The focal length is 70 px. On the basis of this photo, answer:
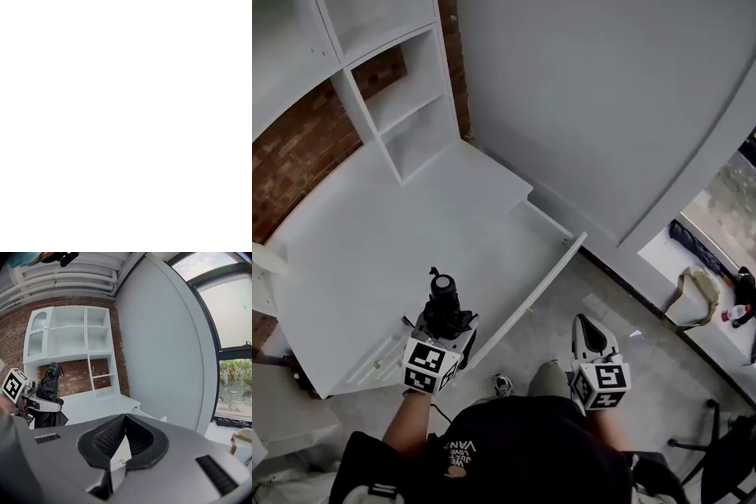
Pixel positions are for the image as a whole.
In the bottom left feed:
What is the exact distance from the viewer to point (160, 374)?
72.4 centimetres

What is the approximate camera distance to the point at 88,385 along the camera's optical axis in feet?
3.241

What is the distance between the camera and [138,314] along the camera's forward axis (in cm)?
77.3

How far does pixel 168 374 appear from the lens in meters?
0.642

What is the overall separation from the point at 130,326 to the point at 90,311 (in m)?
0.591

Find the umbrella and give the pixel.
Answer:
(48, 394)

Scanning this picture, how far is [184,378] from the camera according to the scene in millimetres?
519

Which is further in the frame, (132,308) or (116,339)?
(116,339)

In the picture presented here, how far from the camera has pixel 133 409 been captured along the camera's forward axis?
1.973 feet

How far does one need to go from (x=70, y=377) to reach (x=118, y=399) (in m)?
0.724

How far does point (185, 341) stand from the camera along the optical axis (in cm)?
45.0

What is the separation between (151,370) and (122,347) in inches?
28.00

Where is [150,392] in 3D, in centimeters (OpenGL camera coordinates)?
(30.1, -18.0, -88.8)

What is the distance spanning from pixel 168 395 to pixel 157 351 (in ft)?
1.502

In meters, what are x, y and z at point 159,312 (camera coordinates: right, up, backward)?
(0.332, 0.644, -0.550)

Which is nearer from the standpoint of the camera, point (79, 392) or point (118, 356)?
point (79, 392)

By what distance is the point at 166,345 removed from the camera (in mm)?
603

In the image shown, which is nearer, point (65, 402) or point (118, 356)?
point (65, 402)
